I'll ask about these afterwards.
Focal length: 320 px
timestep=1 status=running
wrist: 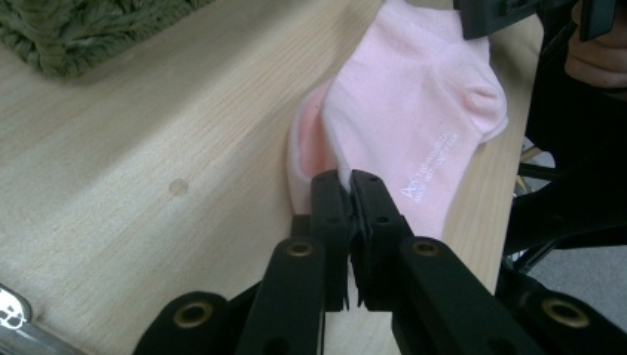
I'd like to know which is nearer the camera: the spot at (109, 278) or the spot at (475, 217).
The spot at (109, 278)
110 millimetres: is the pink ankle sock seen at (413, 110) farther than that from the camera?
Yes
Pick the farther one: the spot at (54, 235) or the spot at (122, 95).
The spot at (122, 95)
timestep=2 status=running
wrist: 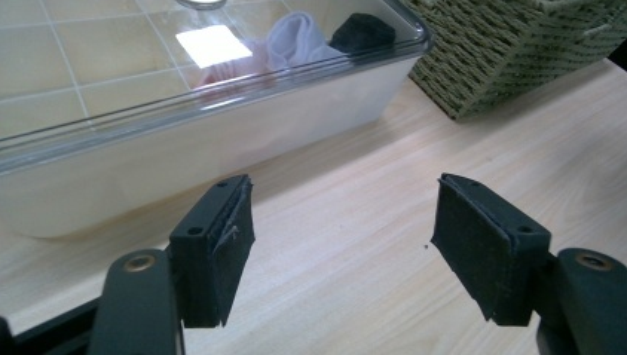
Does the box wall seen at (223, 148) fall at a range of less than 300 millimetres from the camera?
Yes
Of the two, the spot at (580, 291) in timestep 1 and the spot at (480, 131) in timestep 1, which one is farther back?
The spot at (580, 291) in timestep 1
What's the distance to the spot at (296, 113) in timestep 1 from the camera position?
About 134 millimetres
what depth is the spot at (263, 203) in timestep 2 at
About 220 millimetres
